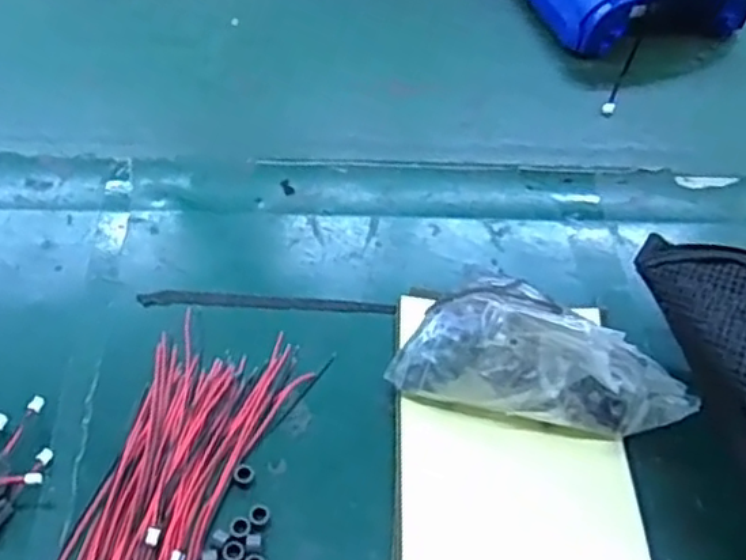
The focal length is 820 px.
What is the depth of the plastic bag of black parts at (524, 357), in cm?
44.6
